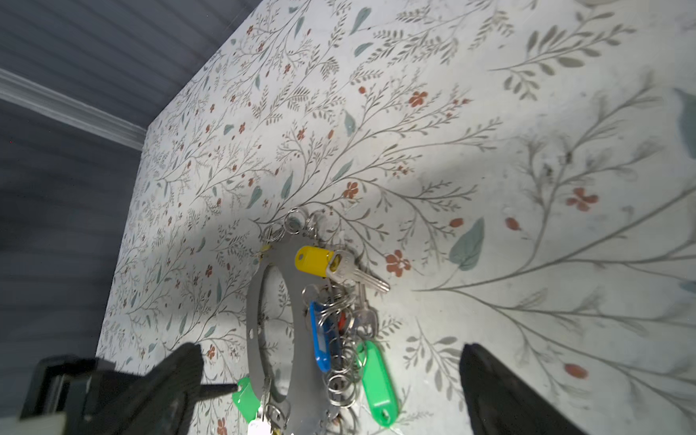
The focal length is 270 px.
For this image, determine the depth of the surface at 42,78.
It's 57.5 cm away.
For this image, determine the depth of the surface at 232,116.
It's 41.9 cm away.
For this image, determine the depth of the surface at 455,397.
It's 16.5 cm away.
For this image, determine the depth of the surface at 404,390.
It's 18.2 cm away.
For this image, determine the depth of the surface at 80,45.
It's 51.4 cm away.
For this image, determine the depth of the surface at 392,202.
It's 21.5 cm away.
